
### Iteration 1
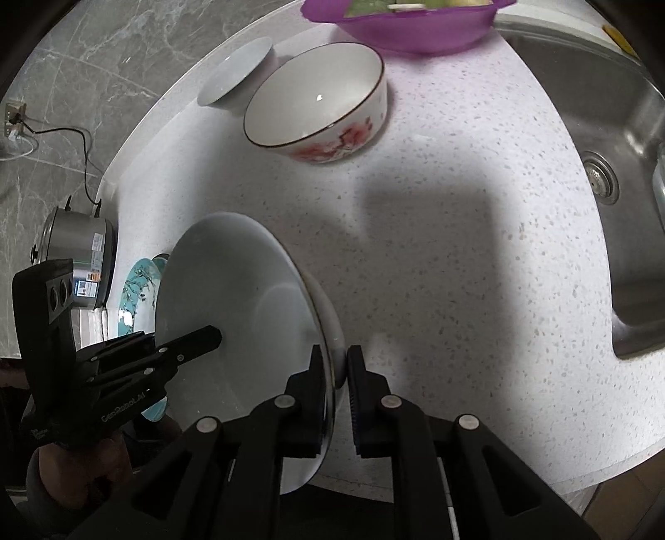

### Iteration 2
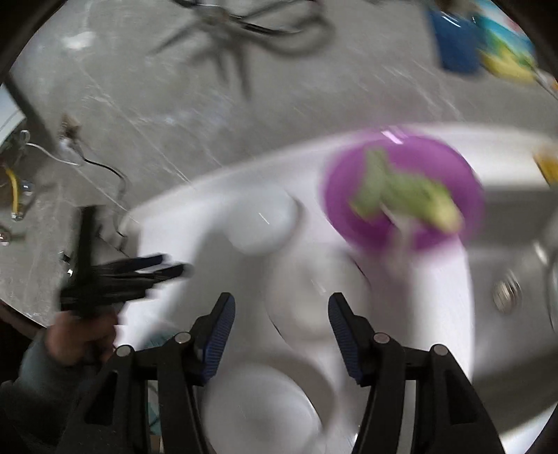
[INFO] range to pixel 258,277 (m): 0.380
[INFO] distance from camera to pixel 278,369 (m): 0.280
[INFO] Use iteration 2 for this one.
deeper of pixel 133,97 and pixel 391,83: pixel 133,97
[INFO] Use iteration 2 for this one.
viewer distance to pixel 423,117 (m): 0.287
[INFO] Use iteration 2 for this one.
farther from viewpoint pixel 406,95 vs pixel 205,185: pixel 205,185
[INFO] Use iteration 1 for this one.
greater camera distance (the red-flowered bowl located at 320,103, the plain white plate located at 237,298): red-flowered bowl
